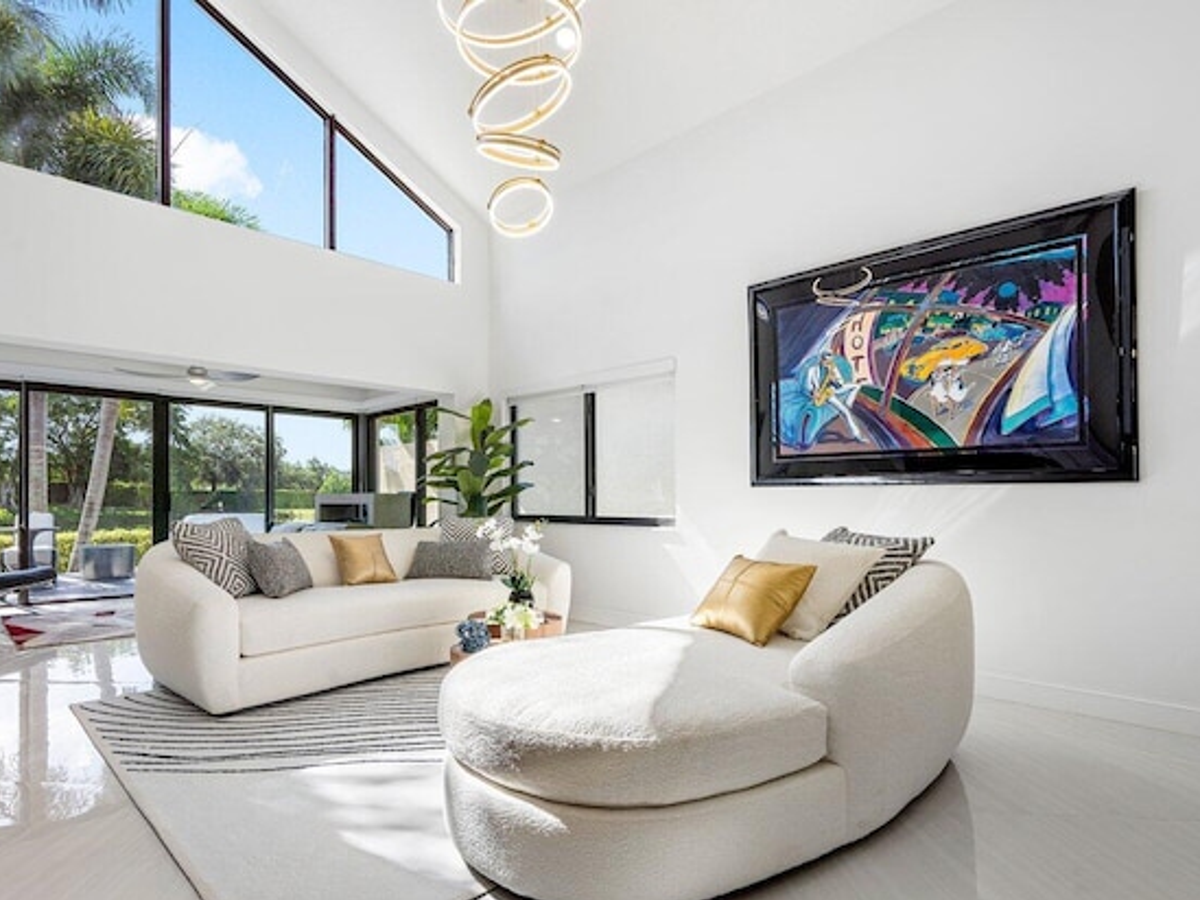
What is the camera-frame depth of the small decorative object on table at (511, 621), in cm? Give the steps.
Edge pixels: (485, 623), (545, 618)
True span parallel to the image plane: about 28.3 cm
Apparent span = sqrt((545 - 485)^2 + (623 - 618)^2) = 60 px
Focal length: about 690 px
Distance = focal length * true span / apparent span = 690 * 28.3 / 60 = 325.4 cm
